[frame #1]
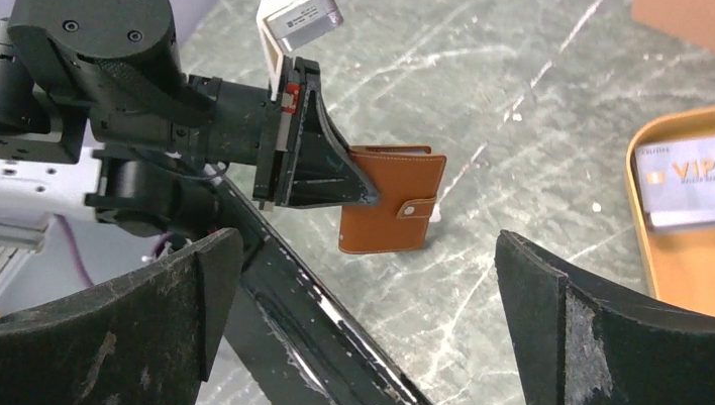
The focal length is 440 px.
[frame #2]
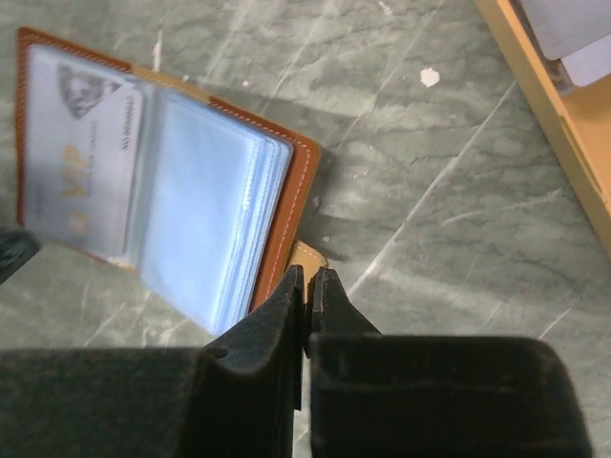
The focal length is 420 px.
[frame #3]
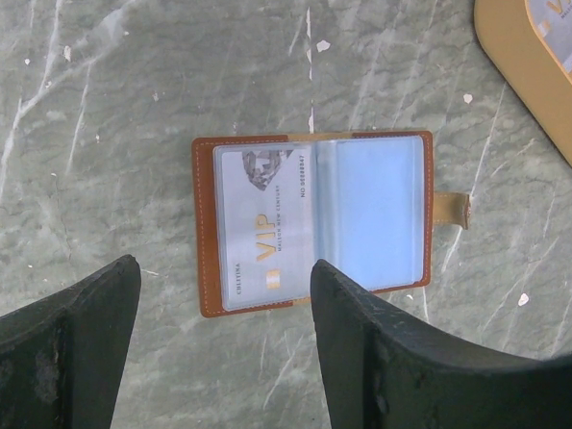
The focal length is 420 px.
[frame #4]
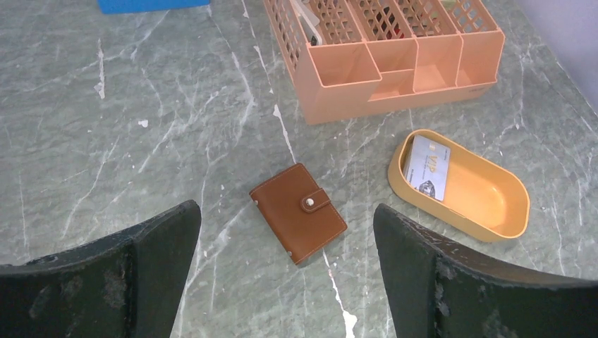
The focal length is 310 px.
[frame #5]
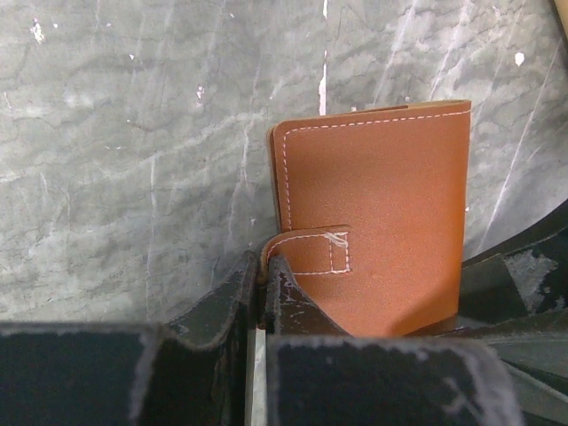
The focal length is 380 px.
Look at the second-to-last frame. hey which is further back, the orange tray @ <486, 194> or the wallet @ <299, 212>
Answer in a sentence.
That's the orange tray.
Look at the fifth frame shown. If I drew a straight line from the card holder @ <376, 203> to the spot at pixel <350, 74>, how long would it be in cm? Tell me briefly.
~5.3 cm
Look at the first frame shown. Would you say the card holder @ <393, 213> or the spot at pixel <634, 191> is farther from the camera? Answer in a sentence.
The card holder @ <393, 213> is deeper.
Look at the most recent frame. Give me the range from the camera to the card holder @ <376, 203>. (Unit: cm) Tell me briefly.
Depth: 14.2 cm.
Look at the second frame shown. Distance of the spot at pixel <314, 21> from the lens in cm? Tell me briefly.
Somewhere near 16.1 cm.
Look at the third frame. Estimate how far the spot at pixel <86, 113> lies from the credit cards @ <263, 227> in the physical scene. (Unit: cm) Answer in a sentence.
It's about 11.5 cm.
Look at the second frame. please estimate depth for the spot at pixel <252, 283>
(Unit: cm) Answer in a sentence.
It's 17.9 cm away.
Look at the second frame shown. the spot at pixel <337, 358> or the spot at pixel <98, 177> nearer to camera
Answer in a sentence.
The spot at pixel <337, 358> is nearer.
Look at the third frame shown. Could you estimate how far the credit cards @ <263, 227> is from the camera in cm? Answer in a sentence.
That's 24.1 cm.
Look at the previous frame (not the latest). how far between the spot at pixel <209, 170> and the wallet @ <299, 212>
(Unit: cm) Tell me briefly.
About 12.7 cm.
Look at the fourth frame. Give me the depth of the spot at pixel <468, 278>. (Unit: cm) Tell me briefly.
Maybe 6.6 cm.
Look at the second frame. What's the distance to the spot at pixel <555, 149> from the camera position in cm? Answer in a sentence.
The depth is 14.2 cm.
